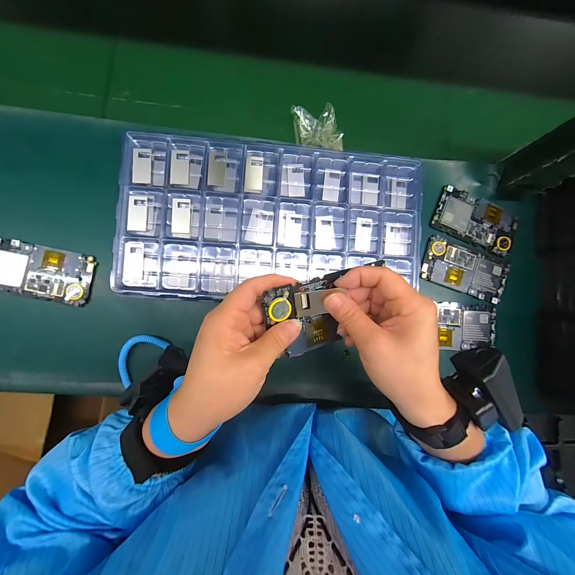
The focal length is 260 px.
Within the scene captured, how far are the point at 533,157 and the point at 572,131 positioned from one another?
42 mm

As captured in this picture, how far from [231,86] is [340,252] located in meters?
0.510

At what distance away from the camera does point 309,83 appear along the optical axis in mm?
570

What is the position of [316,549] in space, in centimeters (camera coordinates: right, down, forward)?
(2.0, 17.7, 17.6)

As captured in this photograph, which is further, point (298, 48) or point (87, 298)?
point (298, 48)

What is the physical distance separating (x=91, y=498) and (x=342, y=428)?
0.211 m

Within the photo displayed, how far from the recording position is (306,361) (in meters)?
0.365

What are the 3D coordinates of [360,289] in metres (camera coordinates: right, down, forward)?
(0.061, 0.001, 0.218)

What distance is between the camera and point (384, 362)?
186 millimetres

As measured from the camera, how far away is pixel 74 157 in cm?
35.0

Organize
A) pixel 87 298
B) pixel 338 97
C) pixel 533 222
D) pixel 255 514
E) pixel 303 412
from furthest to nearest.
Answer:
pixel 338 97 > pixel 533 222 > pixel 87 298 > pixel 303 412 > pixel 255 514

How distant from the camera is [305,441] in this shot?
23.1 centimetres

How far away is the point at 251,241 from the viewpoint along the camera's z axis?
33.7 cm

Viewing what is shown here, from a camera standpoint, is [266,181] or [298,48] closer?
[266,181]

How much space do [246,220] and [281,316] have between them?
17.0cm

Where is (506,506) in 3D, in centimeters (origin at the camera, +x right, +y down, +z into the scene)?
(17.1, 17.1, 20.3)

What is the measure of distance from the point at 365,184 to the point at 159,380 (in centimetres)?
33.7

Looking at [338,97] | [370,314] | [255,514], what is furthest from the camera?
[338,97]

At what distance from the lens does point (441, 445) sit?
0.205m

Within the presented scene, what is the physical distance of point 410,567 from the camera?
0.511 ft

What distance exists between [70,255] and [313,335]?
320 mm

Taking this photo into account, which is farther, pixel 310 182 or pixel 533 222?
pixel 533 222

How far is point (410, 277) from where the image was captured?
35.1 cm
